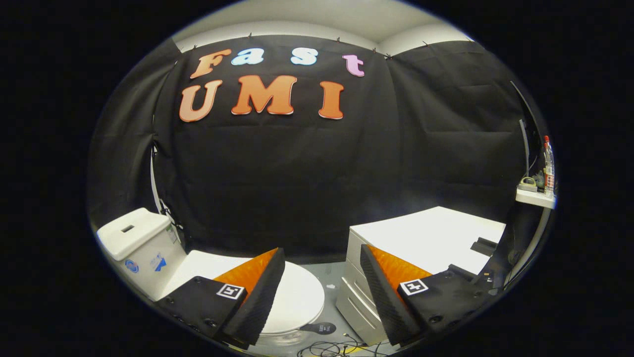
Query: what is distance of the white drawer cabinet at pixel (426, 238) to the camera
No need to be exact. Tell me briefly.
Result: Looks like 37 cm.
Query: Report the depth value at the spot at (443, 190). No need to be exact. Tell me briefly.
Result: I'd say 94 cm.
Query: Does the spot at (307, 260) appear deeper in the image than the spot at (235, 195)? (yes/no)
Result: yes
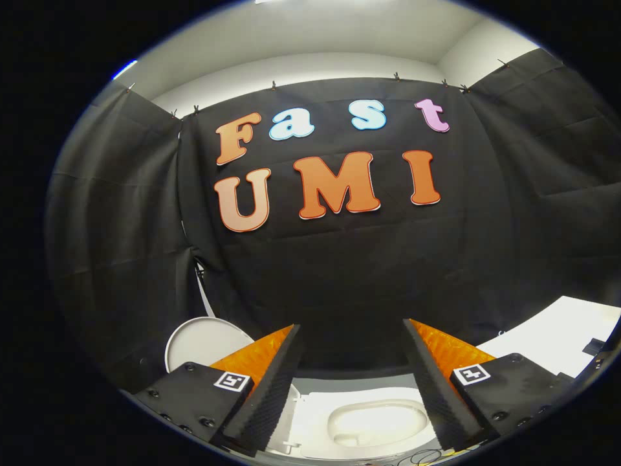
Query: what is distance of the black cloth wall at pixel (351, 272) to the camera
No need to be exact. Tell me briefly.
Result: Looks like 102 cm.
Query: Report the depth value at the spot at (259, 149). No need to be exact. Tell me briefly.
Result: I'd say 106 cm.
